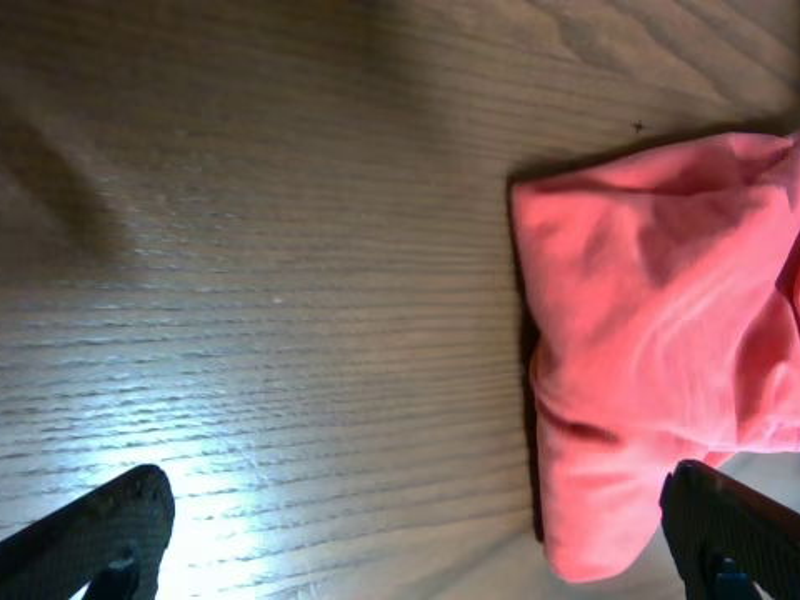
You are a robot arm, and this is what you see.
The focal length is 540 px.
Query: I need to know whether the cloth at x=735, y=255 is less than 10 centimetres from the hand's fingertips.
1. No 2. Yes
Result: 1. No
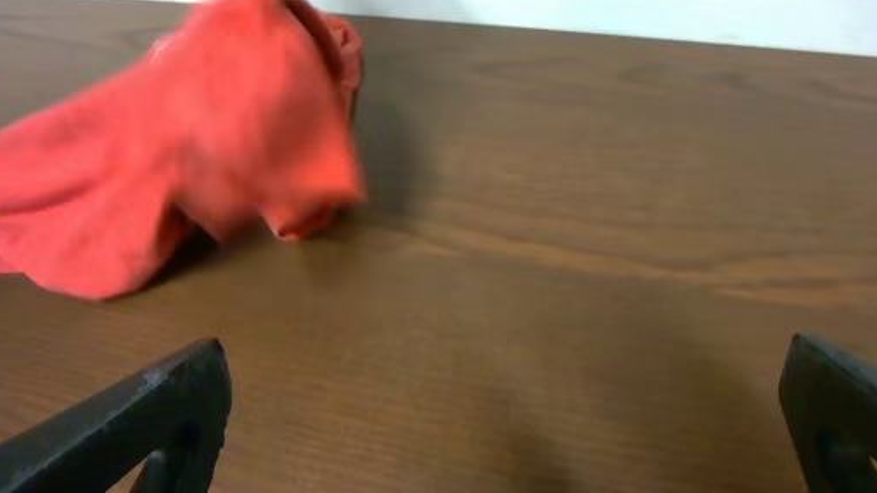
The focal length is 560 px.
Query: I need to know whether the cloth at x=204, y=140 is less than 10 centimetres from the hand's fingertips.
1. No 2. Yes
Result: 1. No
